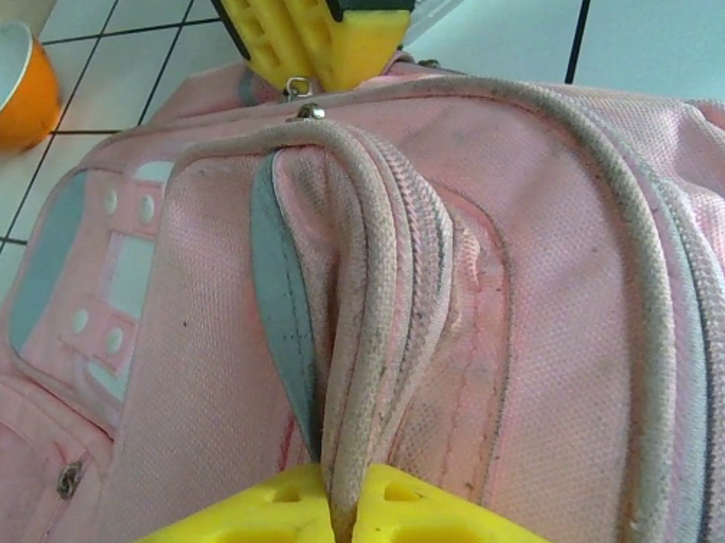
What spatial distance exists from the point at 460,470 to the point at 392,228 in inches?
1.68

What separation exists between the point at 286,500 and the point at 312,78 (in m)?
0.18

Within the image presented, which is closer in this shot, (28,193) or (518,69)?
(518,69)

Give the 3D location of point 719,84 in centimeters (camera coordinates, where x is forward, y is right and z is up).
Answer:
(26.5, 15.8, 8.3)

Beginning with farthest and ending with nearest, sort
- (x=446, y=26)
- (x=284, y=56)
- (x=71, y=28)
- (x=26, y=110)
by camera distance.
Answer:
(x=71, y=28), (x=26, y=110), (x=446, y=26), (x=284, y=56)

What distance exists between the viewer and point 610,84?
0.935 ft

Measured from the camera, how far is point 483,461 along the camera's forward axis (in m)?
0.10

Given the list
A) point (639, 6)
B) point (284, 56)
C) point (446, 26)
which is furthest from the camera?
point (446, 26)

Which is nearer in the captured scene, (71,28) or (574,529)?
(574,529)

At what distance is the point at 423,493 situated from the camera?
0.263 ft

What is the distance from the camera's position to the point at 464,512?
7.5 centimetres

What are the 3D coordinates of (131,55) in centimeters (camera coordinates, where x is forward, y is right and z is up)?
(46.3, -19.1, 17.9)

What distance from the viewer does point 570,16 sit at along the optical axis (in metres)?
0.31

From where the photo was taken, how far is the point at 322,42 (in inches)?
8.13

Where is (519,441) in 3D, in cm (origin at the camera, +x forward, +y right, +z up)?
(9.7, 2.6, -2.9)

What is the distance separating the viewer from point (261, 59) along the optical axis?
0.749 ft

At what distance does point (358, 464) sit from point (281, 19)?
0.18 m

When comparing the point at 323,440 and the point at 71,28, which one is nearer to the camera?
the point at 323,440

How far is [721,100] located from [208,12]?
0.35m

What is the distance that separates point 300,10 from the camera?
0.20 m

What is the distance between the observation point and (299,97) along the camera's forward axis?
218mm

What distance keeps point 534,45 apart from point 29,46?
391 mm

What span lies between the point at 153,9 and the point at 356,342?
0.49m
